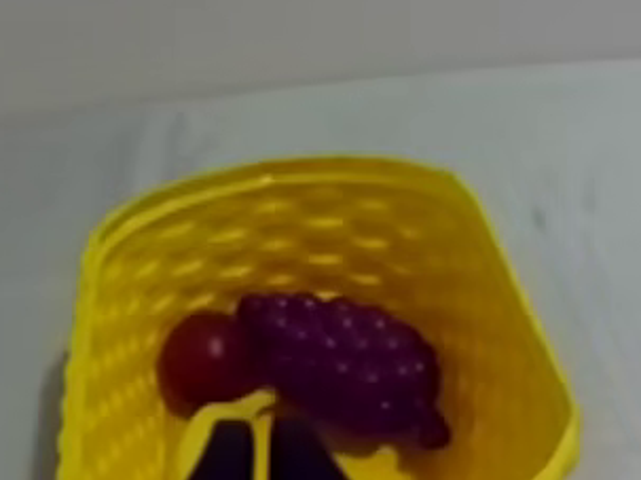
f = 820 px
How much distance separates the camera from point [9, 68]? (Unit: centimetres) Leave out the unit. 65.9
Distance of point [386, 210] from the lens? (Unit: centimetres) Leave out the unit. 41.0
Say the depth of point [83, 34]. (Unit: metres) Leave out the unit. 0.650
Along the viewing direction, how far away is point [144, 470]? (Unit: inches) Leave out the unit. 13.9
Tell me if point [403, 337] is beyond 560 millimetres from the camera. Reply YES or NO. NO.
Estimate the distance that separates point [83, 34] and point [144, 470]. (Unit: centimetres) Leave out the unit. 42.2
